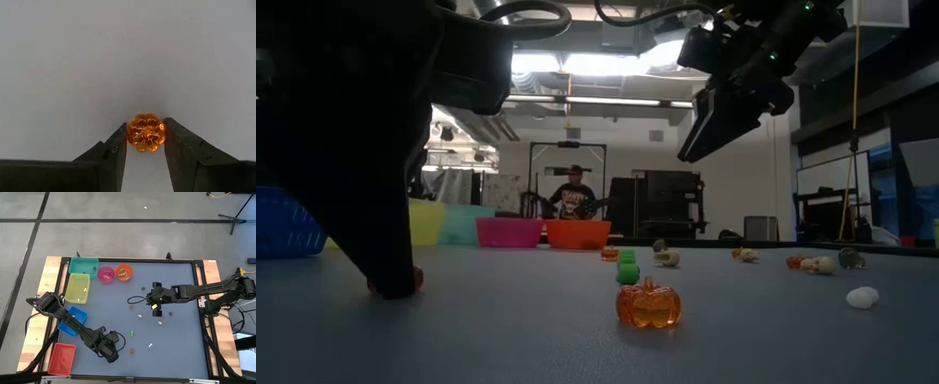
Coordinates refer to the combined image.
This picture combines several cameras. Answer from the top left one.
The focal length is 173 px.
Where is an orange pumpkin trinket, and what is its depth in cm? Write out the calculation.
Position in the image: (146, 132)
Edges: (146, 113), (146, 151)
Apparent size = 151 - 113 = 38 px
Real size ≈ 2.1 cm
Distance from the camera = focal length * real size / apparent size = 173 * 2.1 / 38 = 9.6 cm
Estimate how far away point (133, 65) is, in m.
0.104
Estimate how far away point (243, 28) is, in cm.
10.4
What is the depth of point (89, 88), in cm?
10.4
